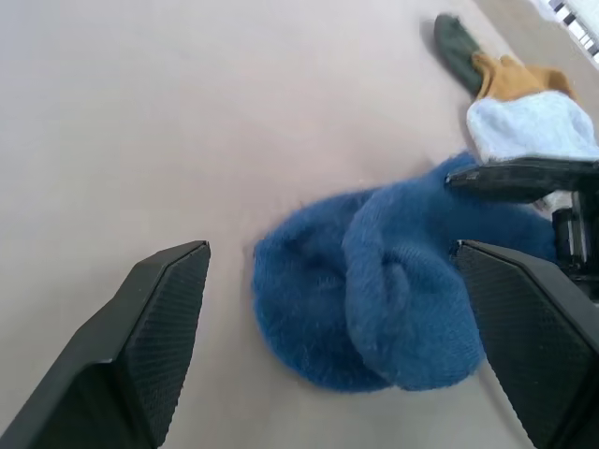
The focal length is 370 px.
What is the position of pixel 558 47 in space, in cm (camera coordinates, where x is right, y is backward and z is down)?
(37.9, -53.6, -26.8)

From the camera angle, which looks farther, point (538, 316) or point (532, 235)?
point (532, 235)

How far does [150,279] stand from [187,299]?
0.042 feet

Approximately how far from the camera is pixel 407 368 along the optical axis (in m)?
0.11

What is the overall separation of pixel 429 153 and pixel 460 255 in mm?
135

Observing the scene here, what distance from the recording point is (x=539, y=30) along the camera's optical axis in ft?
1.73

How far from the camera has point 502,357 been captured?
0.260 feet

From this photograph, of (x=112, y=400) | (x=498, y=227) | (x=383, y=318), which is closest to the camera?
(x=112, y=400)

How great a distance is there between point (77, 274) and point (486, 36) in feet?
1.47

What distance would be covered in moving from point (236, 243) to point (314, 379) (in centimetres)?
5.2

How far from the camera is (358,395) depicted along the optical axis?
0.400ft

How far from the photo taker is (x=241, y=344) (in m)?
0.11

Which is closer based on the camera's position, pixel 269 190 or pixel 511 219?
pixel 269 190

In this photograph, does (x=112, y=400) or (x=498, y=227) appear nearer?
(x=112, y=400)

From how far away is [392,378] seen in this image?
0.356 feet

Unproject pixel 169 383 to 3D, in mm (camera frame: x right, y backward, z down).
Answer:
(-25, -71, 30)

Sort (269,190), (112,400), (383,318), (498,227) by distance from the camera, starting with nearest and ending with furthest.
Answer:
(112,400), (383,318), (269,190), (498,227)

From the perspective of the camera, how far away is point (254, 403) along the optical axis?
0.345ft

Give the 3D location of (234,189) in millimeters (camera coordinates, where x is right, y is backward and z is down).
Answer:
(-25, -141, -15)

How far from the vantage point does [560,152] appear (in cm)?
28.2

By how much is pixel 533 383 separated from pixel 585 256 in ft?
0.46

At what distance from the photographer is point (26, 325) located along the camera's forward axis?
9.1 cm

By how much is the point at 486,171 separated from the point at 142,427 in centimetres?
17.5
